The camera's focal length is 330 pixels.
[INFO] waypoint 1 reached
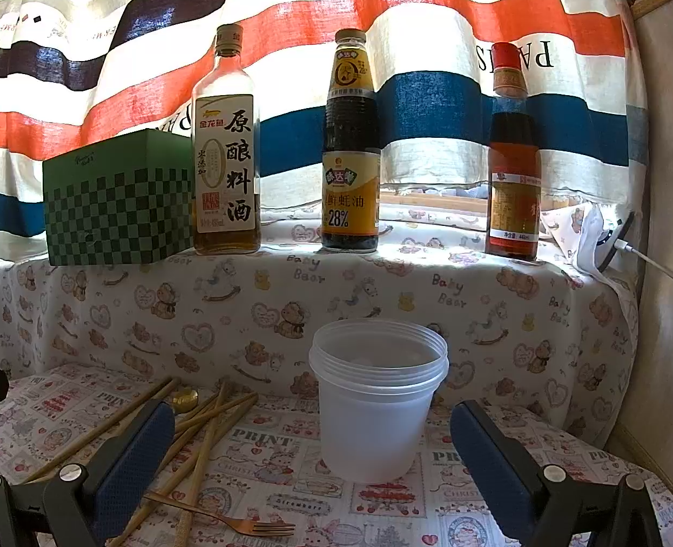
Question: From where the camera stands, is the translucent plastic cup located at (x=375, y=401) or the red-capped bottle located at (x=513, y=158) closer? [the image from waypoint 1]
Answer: the translucent plastic cup

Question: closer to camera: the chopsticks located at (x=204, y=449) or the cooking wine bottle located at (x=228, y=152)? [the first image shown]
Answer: the chopsticks

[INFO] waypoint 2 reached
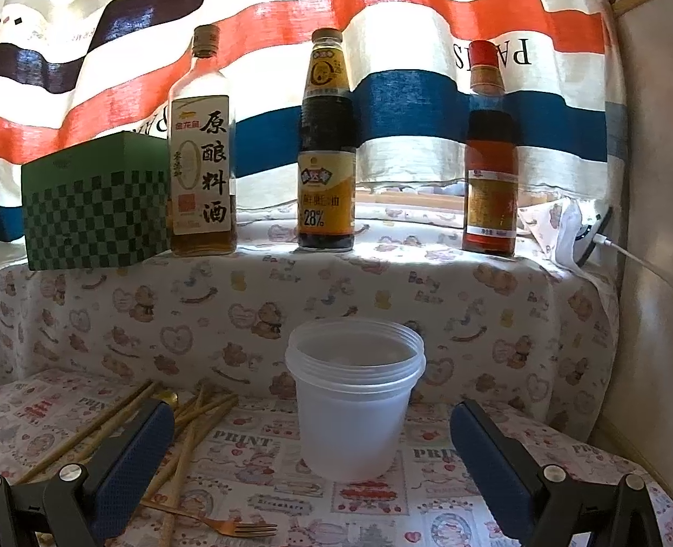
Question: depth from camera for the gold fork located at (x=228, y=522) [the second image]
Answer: 16.0 cm

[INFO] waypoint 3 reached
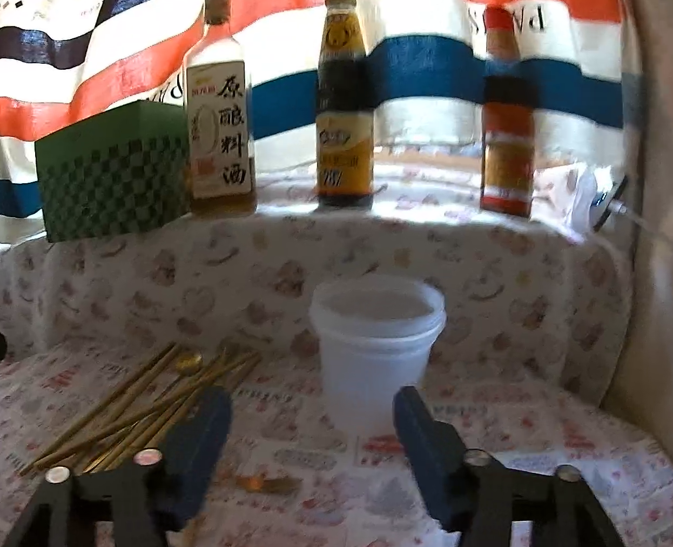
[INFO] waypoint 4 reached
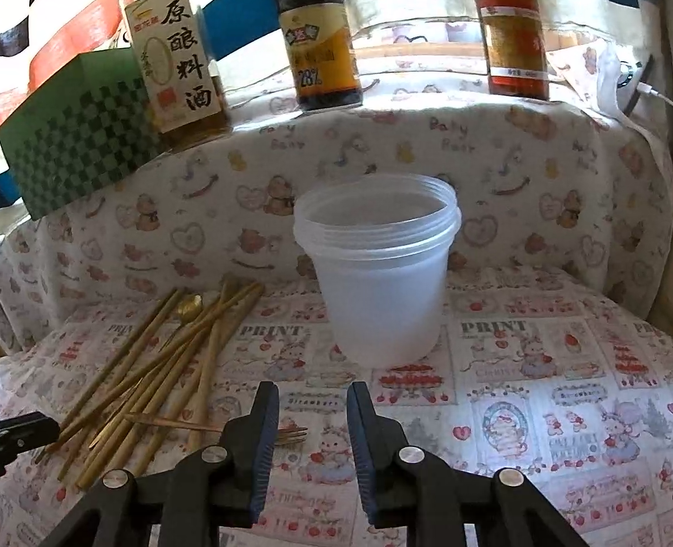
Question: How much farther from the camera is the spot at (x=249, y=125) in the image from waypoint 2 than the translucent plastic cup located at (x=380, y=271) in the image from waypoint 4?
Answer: 16.5 cm

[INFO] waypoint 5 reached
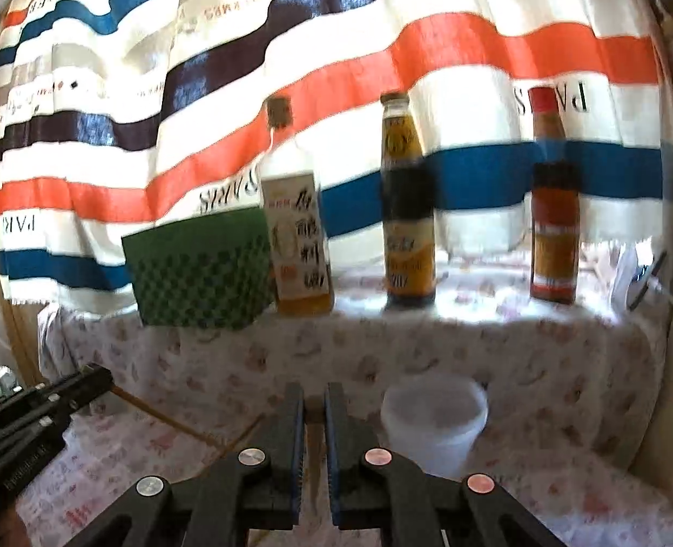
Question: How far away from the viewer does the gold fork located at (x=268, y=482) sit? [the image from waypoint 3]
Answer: 18.6 cm

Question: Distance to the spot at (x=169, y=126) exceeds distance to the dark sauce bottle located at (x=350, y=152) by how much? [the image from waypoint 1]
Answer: 5.6 cm

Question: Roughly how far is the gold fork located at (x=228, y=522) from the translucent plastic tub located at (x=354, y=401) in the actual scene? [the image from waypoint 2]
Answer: 11.8 cm

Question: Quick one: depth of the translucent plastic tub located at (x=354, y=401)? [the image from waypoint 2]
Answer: 18.8 cm

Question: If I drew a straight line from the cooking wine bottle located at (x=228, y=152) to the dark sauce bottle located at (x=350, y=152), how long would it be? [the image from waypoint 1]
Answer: 11.8 cm

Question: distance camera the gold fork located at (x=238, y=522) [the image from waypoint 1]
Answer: 16.1 cm

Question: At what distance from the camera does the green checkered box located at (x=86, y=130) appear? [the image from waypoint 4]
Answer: 21.3 cm

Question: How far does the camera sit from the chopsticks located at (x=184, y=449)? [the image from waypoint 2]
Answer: 22.1 cm

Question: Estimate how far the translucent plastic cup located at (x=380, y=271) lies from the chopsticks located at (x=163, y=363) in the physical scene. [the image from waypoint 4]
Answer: 19.6 cm

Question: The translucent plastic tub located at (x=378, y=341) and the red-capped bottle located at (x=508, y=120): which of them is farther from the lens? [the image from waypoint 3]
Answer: the red-capped bottle

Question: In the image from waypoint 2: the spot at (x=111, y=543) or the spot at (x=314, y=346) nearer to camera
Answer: the spot at (x=111, y=543)

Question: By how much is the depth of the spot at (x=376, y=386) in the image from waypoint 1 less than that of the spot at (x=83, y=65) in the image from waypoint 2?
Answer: 8.8 cm

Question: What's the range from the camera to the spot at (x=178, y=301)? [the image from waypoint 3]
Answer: 32.3 cm

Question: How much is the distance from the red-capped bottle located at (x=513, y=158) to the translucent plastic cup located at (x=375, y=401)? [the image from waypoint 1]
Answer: 28.7 cm

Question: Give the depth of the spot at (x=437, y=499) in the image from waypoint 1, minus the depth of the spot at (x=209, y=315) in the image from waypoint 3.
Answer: -13.6 cm

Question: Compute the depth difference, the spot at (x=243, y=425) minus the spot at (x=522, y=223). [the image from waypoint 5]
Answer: 8.6 cm

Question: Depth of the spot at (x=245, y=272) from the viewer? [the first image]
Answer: 30.1 cm

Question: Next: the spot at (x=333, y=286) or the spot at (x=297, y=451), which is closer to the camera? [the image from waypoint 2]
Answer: the spot at (x=297, y=451)

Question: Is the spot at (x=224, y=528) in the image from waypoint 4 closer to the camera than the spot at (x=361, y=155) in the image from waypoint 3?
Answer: yes

